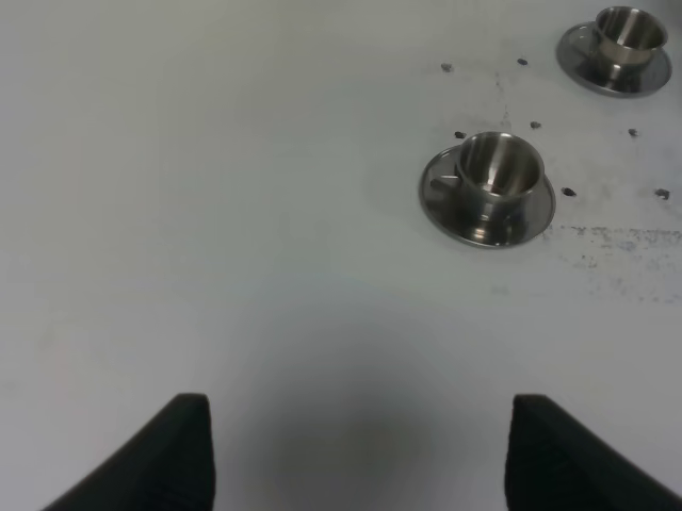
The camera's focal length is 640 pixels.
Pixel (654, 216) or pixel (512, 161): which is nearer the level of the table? Pixel (654, 216)
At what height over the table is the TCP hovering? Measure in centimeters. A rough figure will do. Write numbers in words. Twenty-four centimetres
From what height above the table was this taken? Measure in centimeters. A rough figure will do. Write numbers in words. Thirty-six centimetres
